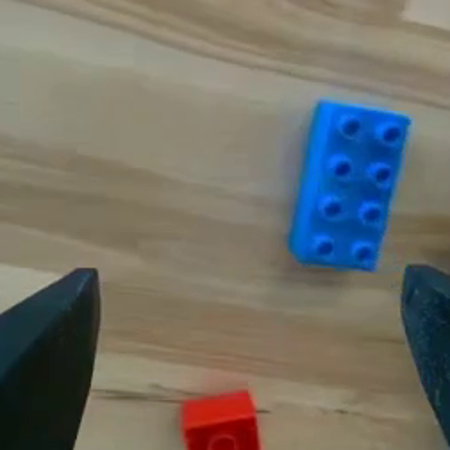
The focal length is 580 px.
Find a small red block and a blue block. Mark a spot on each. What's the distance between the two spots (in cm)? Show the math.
Small red block: at (220, 440), depth ≈ 24.7 cm
Blue block: at (350, 184), depth ≈ 22.9 cm
Offset across the image ≈ 12.0 cm
Depth offset = 24.7 - 22.9 = 1.8 cm
Total distance = sqrt(offset across the image^2 + depth offset^2) = sqrt(12.0^2 + 1.8^2) = 12.1 cm
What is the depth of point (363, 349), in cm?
26.9
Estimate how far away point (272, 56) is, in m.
0.236
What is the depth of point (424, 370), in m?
0.098
